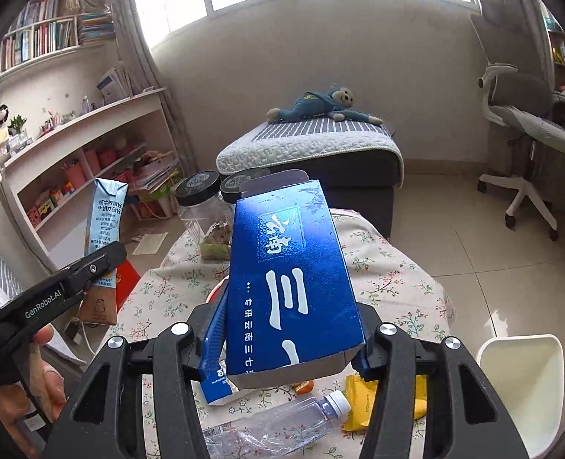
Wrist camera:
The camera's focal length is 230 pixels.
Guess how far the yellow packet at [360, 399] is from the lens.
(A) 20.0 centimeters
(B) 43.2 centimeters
(A) 20.0 centimeters

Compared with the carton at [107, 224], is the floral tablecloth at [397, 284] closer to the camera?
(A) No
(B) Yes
(A) No

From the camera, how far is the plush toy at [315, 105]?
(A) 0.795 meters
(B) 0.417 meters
(A) 0.795 meters

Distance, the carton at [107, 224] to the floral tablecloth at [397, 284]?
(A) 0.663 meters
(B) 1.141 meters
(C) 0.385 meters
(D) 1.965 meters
(C) 0.385 meters

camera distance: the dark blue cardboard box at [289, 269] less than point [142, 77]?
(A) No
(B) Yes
(B) Yes

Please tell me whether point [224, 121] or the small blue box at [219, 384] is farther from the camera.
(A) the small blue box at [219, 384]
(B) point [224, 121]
(B) point [224, 121]

